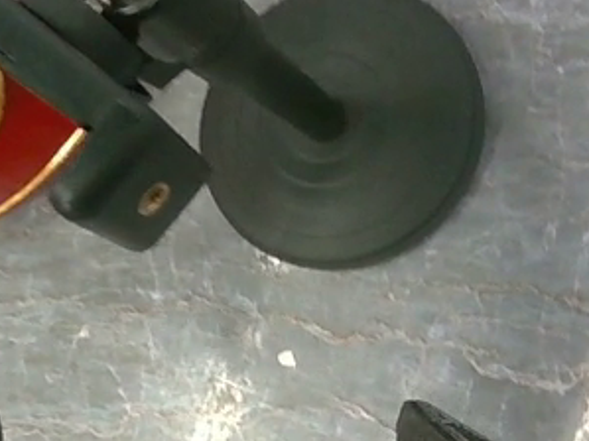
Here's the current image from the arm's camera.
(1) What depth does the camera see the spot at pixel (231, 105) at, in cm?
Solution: 31.9 cm
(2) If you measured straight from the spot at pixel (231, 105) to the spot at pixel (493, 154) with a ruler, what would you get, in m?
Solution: 0.103 m
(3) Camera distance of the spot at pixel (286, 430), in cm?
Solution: 31.5 cm
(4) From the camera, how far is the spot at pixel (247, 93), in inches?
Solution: 8.9 in
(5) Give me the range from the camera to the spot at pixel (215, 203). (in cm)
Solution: 33.4 cm
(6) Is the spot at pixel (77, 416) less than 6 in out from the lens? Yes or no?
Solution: no
